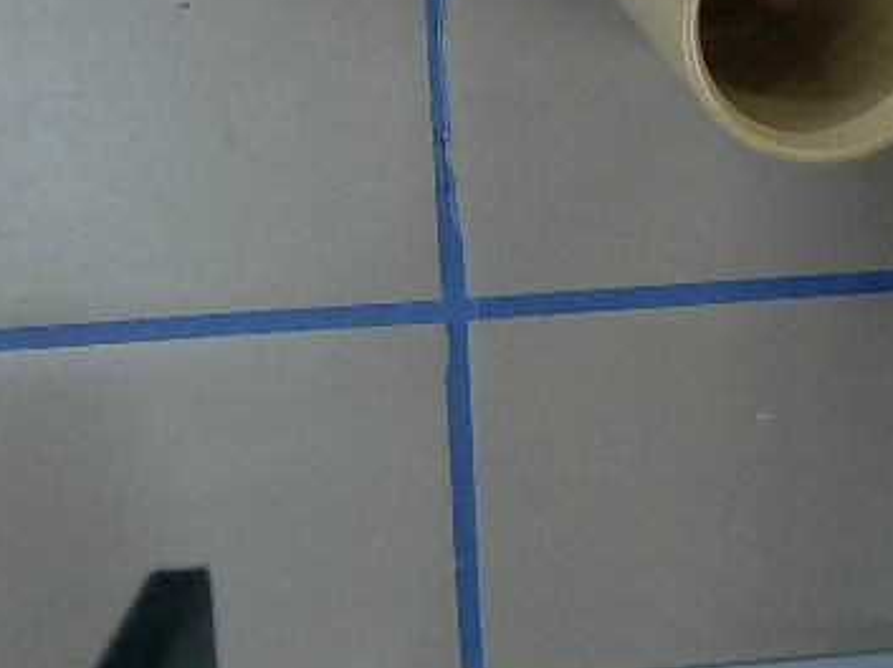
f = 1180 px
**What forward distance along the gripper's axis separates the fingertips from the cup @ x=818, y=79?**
0.214 meters.

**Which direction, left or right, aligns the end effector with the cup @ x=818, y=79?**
Right.

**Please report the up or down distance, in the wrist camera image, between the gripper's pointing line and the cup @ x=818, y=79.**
0.060 meters up.

